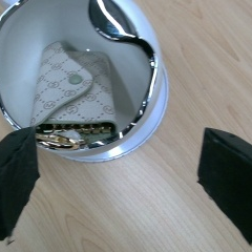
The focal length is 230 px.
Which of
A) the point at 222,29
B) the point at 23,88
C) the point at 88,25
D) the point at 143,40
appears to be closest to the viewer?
the point at 143,40

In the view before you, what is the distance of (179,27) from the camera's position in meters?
0.296

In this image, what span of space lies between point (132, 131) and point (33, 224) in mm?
143

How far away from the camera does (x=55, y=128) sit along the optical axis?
0.153 m

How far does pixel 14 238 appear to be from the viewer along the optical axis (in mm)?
211

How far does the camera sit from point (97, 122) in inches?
6.30

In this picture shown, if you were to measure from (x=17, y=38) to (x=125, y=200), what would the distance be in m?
0.186

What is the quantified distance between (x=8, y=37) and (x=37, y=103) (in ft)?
0.210

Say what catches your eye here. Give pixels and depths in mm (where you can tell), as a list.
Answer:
- white bowl [160,99]
- small patterned pouch [79,94]: 165 mm

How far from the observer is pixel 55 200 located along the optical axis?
0.740 feet

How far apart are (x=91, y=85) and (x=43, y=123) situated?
4.8 centimetres

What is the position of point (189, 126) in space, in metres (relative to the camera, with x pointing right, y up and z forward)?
(0.071, -0.001, 0.271)

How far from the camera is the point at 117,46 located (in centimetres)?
20.9

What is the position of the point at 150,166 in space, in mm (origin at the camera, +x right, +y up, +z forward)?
(26, -44, 252)

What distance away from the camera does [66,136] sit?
144 mm

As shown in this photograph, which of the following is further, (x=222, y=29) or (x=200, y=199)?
(x=222, y=29)

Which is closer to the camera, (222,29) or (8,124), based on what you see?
(8,124)

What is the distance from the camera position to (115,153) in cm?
23.3
